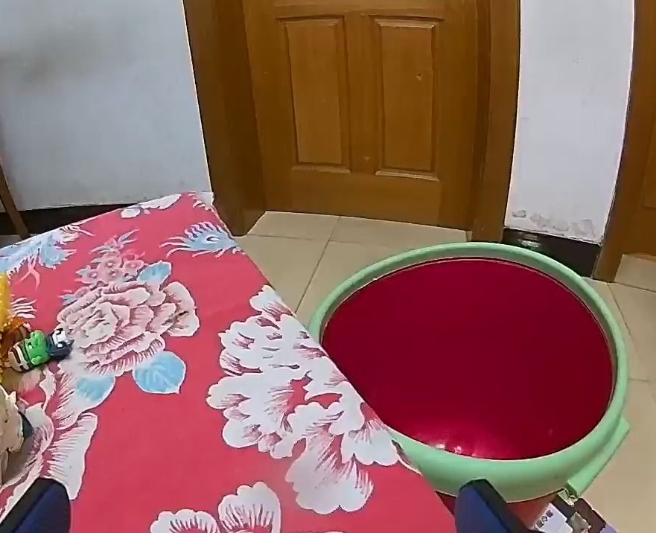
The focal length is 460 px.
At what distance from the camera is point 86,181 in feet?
5.38

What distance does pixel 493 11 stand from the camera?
3.534ft

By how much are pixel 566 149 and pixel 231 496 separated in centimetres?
137.7

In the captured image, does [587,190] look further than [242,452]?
Yes

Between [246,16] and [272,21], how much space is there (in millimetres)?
94

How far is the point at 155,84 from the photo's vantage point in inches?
54.95

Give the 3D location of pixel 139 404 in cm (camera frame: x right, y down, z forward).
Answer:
(-10.4, 7.5, 23.0)

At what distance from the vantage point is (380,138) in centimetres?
156.9

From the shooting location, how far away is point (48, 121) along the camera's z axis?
1515 millimetres

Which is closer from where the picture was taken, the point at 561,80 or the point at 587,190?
the point at 561,80

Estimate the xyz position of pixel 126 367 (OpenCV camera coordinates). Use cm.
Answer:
(-12.3, 6.0, 25.7)

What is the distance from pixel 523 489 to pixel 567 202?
131.5cm

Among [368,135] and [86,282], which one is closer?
[86,282]

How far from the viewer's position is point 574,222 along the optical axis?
4.374ft

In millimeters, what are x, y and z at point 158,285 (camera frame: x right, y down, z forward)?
(-131, 12, 339)

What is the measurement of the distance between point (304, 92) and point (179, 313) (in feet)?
4.59

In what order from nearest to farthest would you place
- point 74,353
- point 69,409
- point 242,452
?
point 242,452, point 69,409, point 74,353

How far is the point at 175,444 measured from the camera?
0.21 metres

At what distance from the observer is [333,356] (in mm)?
364

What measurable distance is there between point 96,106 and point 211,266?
146.2cm

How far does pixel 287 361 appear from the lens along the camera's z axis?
26.1cm

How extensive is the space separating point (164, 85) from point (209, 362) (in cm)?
139.9

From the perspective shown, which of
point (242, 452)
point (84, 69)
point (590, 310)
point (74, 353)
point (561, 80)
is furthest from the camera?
point (84, 69)
